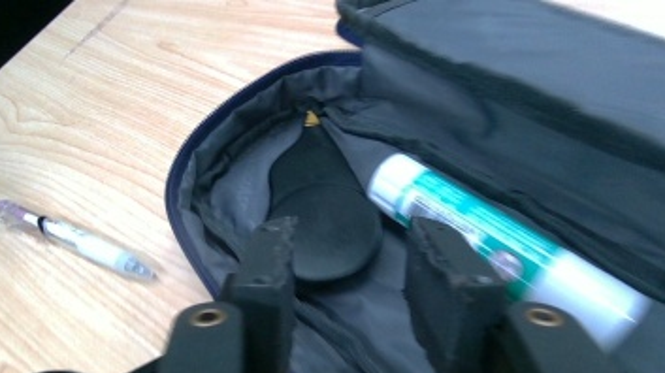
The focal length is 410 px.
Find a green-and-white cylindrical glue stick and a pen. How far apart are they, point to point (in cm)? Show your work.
Green-and-white cylindrical glue stick: pixel (552, 277), depth ≈ 12.7 cm
Pen: pixel (95, 249), depth ≈ 22.0 cm
Offset in the image plane ≈ 19.3 cm
Depth offset = 22.0 - 12.7 = 9.3 cm
Distance = √(offset in the image plane² + depth offset²) = √(19.3² + 9.3²) = 21.4 cm
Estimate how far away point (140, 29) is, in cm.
33.9
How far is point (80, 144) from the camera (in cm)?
28.5
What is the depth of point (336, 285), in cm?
16.8
